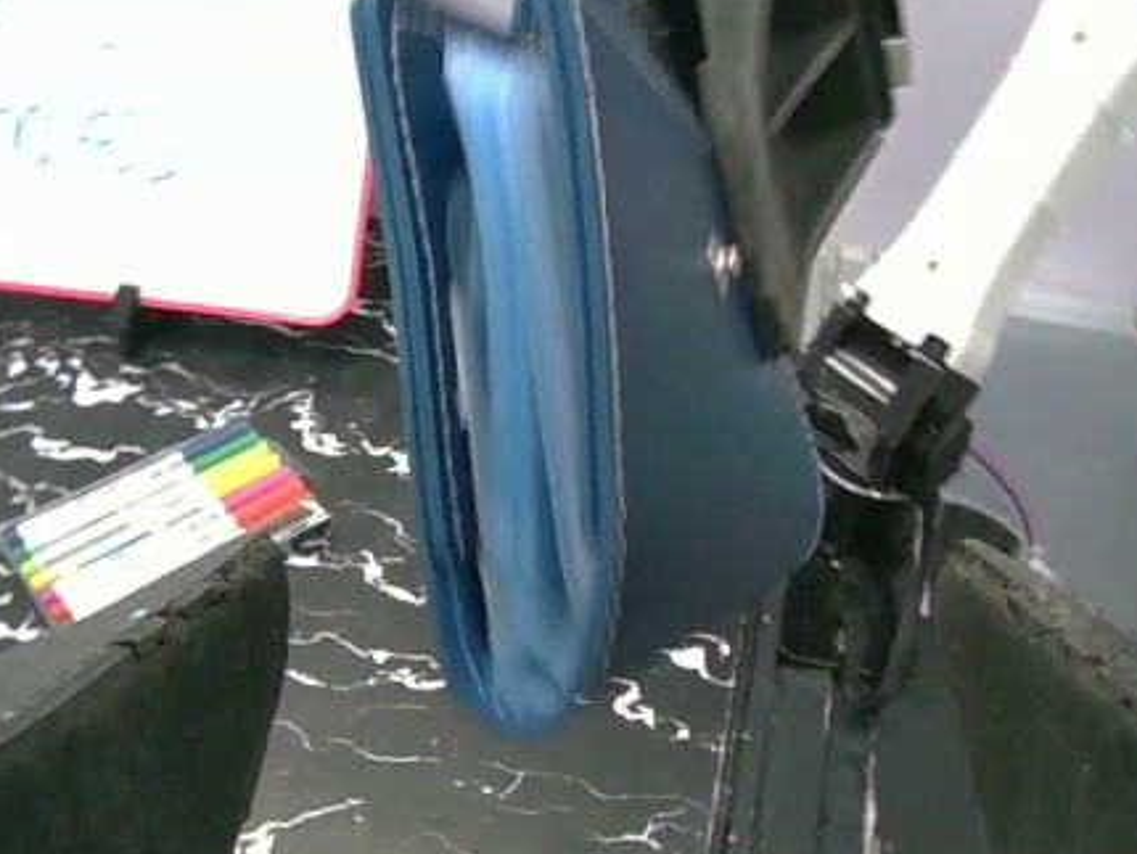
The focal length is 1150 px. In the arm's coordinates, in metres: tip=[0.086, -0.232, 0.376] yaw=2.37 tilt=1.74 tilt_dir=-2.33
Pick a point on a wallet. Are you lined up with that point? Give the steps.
Wallet: at (612, 458)
Where the gripper would land, going straight down: (608, 559)
Gap right in the image ≈ -0.003 m
Gap up in the image ≈ -0.020 m (as if seen from straight overhead; perspective puts the point's pixel above the landing spot)
Image right, in the arm's axes = (cos(yaw), sin(yaw)) = (cos(2.37), sin(2.37)) = (-0.717, 0.697)
Image up, in the arm's axes = (-sin(yaw), cos(yaw)) = (-0.697, -0.717)
Move = gap right · image right + gap up · image up = -0.003 · (-0.717, 0.697) + (-0.020) · (-0.697, -0.717) = (0.016, 0.012) m
Target = tip + move = (0.086, -0.232) + (0.016, 0.012) = (0.102, -0.220) m
Length of the move = √(0.016² + 0.012²) = 0.02000 m
Lined up (within 0.02 m)? 0.02000 ≥ 0.02, so no
